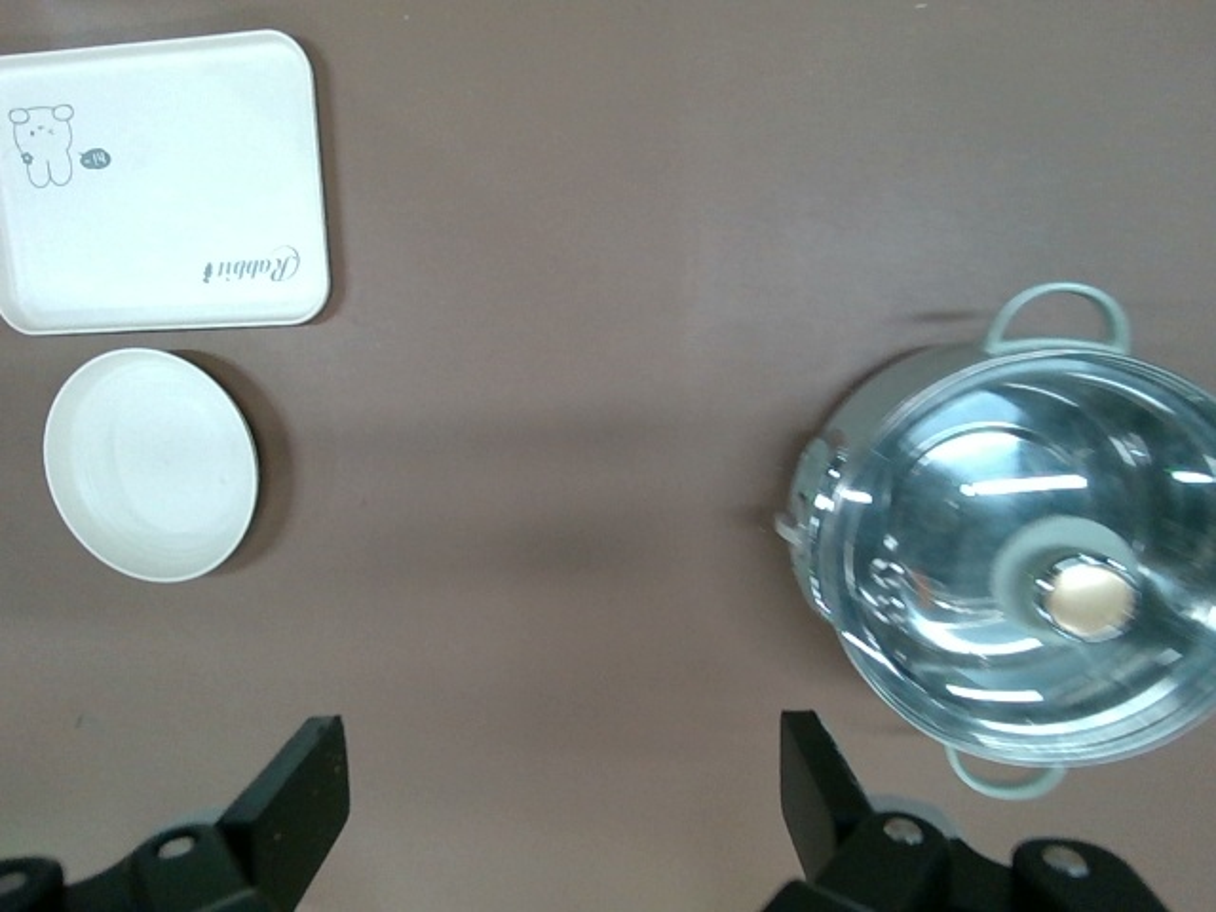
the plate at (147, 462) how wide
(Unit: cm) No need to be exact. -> Something like 20 centimeters.
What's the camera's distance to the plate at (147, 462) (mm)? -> The plate at (147, 462) sits about 641 millimeters away.
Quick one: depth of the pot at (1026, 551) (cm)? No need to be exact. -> 38 centimeters, roughly.
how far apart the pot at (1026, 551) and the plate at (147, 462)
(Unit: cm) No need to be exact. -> I'd say 68 centimeters.
